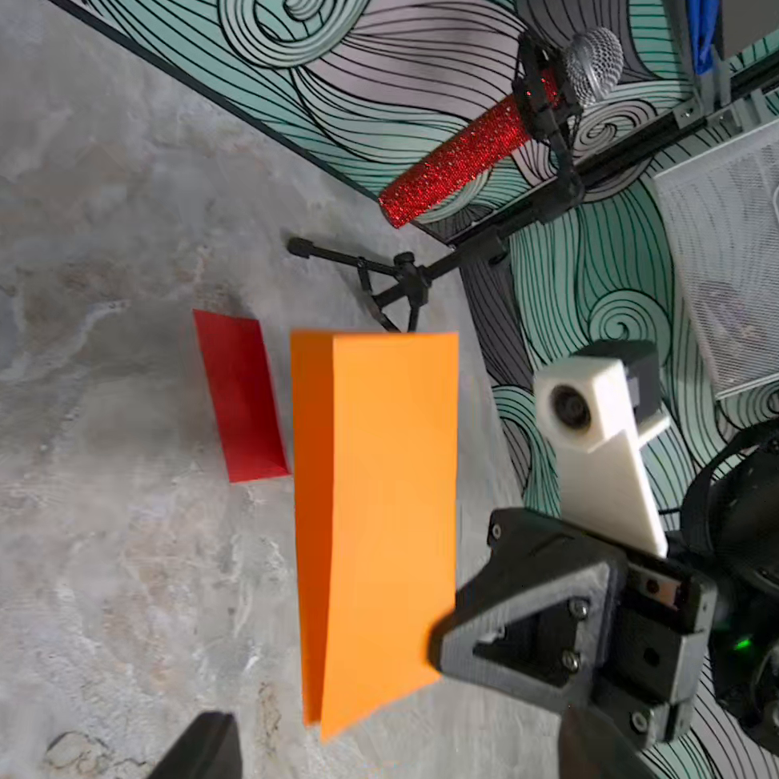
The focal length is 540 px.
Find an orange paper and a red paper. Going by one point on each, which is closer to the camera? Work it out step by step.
Orange paper: pixel (373, 387), depth ≈ 16.5 cm
Red paper: pixel (234, 356), depth ≈ 40.4 cm
Comparison: 16.5 < 40.4
Closer to the camera: orange paper
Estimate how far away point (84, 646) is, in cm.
26.7
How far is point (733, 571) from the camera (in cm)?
25.9
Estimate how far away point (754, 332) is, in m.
0.624
